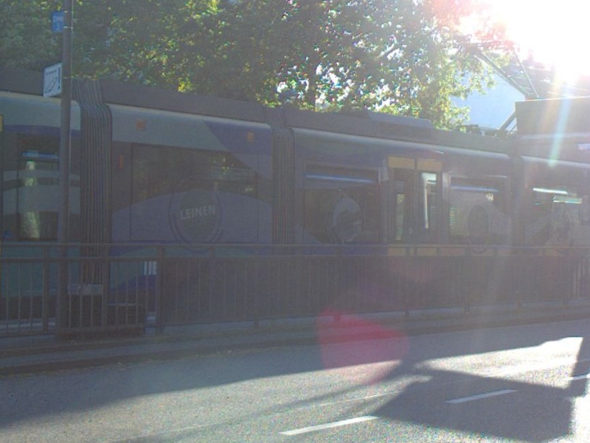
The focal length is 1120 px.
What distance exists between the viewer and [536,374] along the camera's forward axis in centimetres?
1113

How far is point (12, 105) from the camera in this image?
14189 millimetres

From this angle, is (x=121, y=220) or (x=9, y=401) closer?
(x=9, y=401)

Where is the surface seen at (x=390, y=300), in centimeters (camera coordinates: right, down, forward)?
(130, 102, 1522)

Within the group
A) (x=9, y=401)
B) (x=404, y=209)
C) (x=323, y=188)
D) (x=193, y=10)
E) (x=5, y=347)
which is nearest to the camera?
(x=9, y=401)

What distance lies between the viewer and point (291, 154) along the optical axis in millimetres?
17597

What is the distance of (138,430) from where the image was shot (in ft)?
26.8

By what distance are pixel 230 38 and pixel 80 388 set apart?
30522 millimetres

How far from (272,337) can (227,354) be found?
3.38 feet

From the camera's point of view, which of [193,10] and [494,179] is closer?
[494,179]

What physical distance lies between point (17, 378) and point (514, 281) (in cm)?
910

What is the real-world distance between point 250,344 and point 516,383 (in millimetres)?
3316

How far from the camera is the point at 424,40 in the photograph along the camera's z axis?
38.5 m

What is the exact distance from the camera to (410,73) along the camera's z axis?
38817 millimetres

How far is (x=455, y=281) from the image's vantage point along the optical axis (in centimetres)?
1623

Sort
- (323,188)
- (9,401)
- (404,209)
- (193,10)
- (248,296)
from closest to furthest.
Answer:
(9,401)
(248,296)
(323,188)
(404,209)
(193,10)

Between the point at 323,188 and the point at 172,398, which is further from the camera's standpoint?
the point at 323,188

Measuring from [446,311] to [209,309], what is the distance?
4850 millimetres

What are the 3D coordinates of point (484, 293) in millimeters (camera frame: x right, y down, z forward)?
(2861, 1044, 16756)

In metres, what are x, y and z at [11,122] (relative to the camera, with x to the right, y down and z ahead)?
(-3.42, -1.16, 14.18)

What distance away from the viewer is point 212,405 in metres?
9.27

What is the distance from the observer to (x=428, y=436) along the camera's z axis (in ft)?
26.0

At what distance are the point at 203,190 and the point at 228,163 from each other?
0.66 m
